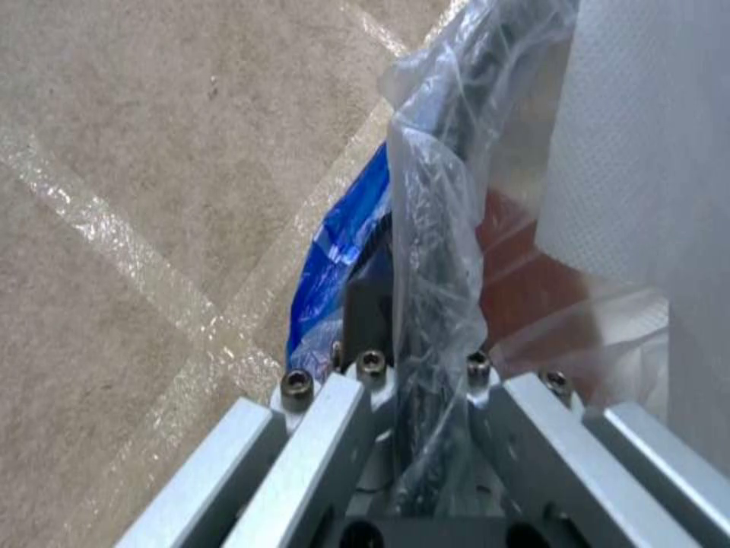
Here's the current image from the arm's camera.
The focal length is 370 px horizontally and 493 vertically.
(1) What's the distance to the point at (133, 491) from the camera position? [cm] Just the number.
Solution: 34.9
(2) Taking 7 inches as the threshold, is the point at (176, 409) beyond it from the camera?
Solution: Yes.
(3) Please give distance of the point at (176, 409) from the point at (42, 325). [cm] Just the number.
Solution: 15.2
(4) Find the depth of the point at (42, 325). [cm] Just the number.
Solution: 38.0
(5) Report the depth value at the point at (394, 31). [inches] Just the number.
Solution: 29.0
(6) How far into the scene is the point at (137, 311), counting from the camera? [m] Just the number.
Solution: 0.410
